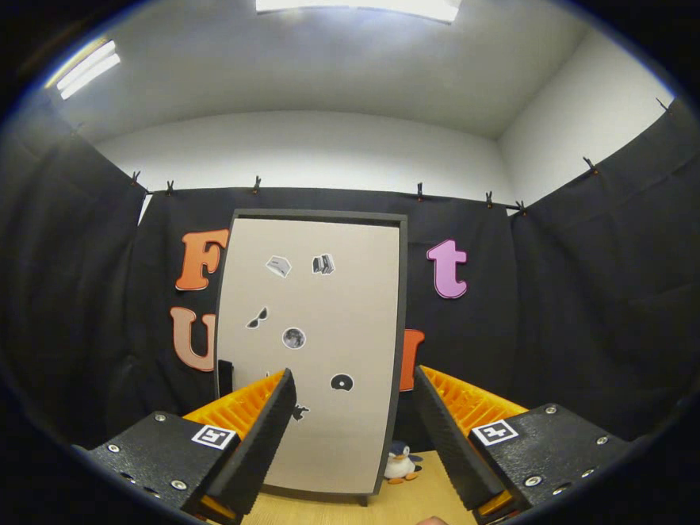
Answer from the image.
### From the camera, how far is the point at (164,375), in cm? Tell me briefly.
In this image, the depth of the point at (164,375) is roughly 80.9 cm.

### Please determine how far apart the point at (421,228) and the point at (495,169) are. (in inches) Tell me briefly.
Straight-line distance, the point at (421,228) to the point at (495,169): 46.2 in.

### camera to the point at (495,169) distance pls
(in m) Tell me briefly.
Looking through the camera, the point at (495,169) is about 1.632 m away.

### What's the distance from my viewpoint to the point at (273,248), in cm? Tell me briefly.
The z-distance from the camera to the point at (273,248) is 51.1 cm.

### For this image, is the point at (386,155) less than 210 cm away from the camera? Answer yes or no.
yes

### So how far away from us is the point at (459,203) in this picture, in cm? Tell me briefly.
The estimated depth of the point at (459,203) from the camera is 112.6 cm.

